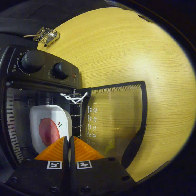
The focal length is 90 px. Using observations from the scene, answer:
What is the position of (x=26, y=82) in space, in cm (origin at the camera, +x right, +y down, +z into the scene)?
(-9.6, -2.7, 9.3)

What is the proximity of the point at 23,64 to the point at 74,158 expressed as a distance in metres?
0.148

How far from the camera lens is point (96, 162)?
63mm

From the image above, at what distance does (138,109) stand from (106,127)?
3.55 inches

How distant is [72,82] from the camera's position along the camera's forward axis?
0.573ft

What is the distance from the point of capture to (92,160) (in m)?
0.065

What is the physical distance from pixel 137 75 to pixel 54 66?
0.560 ft

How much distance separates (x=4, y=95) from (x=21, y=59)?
0.065 m

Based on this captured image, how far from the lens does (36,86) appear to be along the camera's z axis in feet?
0.356

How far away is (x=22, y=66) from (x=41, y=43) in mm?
455

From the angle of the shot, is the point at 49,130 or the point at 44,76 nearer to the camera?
the point at 44,76

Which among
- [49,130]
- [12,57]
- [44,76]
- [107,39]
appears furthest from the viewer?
[107,39]

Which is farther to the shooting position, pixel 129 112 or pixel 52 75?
pixel 129 112

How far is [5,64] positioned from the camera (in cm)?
6.0

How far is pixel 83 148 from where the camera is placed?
3.90 inches

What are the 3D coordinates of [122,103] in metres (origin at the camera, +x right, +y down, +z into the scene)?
(0.056, 0.013, 0.194)

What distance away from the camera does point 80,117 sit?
0.180 m

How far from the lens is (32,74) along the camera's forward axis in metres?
0.097

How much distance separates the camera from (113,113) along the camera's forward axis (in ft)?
0.659

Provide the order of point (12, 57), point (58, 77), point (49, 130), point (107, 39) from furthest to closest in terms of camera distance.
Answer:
1. point (107, 39)
2. point (49, 130)
3. point (58, 77)
4. point (12, 57)

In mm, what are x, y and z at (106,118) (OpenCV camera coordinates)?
(23, 55, 205)

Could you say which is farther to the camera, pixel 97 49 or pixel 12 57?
pixel 97 49

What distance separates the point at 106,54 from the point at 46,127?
25.9cm
